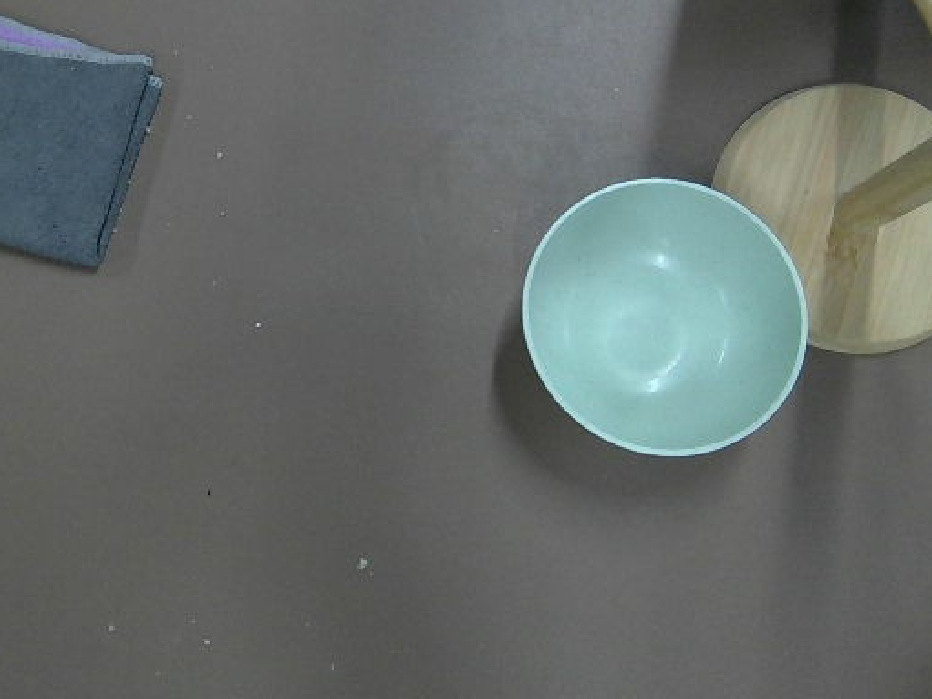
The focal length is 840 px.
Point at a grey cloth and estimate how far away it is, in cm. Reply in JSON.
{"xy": [20, 161], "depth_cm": 47.7}
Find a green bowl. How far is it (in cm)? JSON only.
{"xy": [664, 312], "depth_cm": 44.2}
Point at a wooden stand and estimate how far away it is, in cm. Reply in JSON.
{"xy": [870, 188], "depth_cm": 41.2}
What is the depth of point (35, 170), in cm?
47.5
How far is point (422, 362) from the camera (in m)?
0.46
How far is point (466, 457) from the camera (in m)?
0.44
